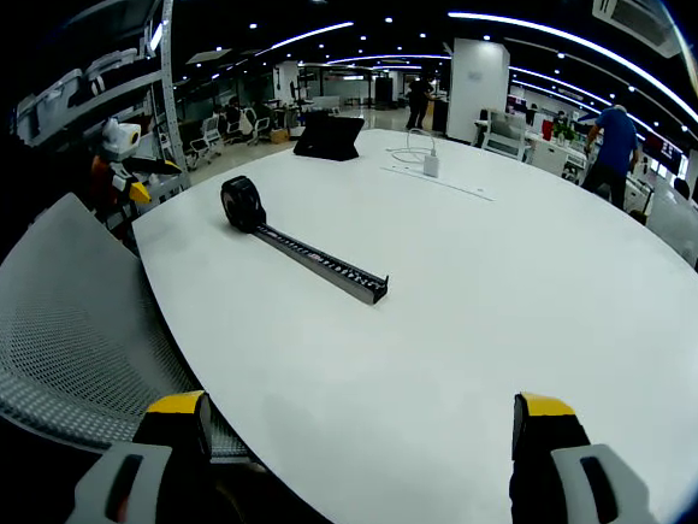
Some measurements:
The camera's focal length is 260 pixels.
<question>Please tell me the depth of the point at <264, 82> as seen from the camera.</question>
<answer>510 cm</answer>
<question>Please tell me the depth of the point at <287, 442> as seen from the camera.</question>
<answer>16 cm</answer>
<question>Please tell me the depth of the point at <273, 366> as seen from the camera.</question>
<answer>21 cm</answer>
<question>Please tell me the depth of the point at <343, 293> as seen from the camera.</question>
<answer>29 cm</answer>
